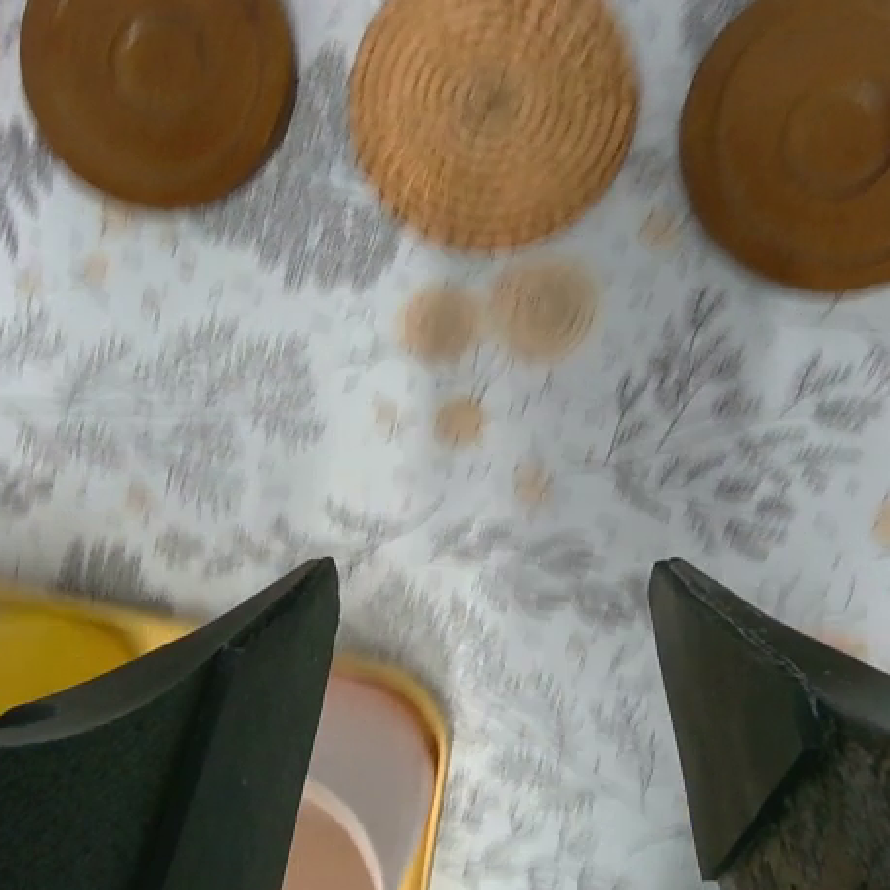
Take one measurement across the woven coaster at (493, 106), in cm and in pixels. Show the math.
Real span ≈ 10.4 cm
Edge pixels: (353, 125), (632, 125)
Span in the image = 632 − 353 = 279 px
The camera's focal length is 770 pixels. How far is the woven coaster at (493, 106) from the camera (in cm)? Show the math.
Distance from the camera = focal length × real span / span in the image = 770 × 10.4 / 279 = 28.7 cm
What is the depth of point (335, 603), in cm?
14.7
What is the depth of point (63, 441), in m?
0.328
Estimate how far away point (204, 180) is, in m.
0.293
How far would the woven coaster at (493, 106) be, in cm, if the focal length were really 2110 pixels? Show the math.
Distance from the camera = focal length × real span / span in the image = 2110 × 10.4 / 279 = 78.7 cm
